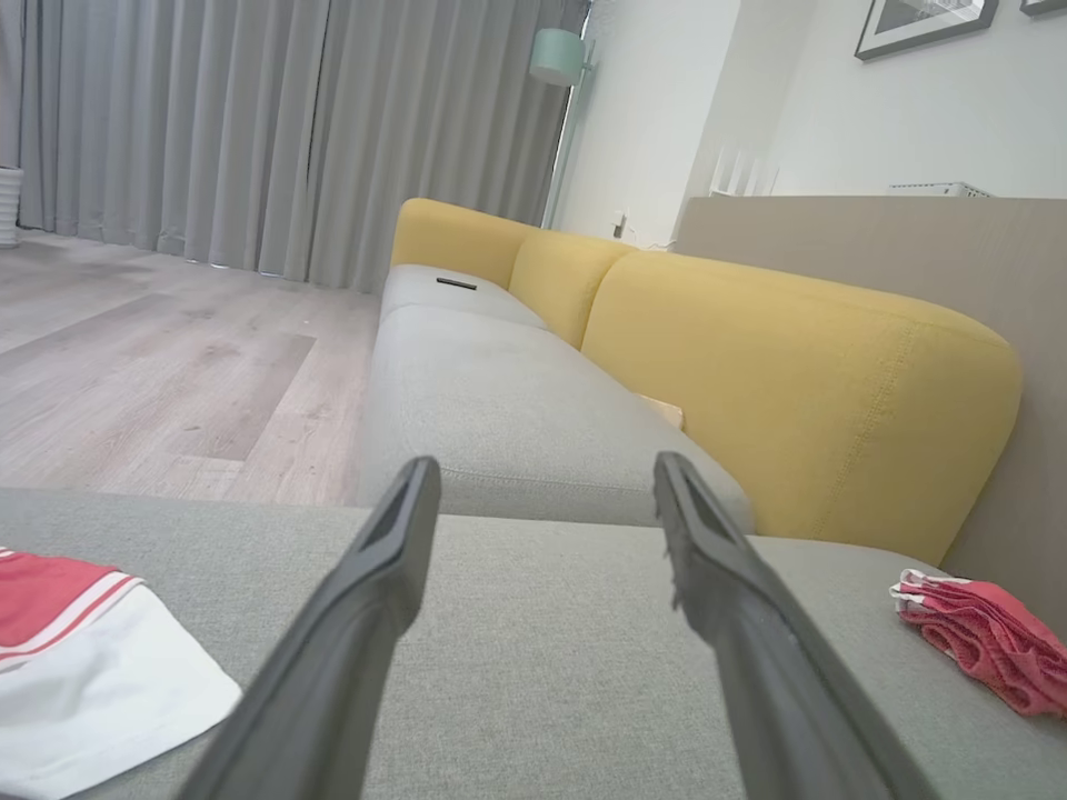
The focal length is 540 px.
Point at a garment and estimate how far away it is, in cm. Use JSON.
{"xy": [970, 618], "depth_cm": 42.6}
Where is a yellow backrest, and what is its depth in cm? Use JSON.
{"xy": [841, 387], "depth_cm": 78.2}
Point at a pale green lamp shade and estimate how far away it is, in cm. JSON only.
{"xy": [556, 65], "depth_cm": 293.7}
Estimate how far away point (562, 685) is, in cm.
31.4
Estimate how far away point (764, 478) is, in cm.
88.8
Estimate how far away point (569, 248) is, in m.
2.053
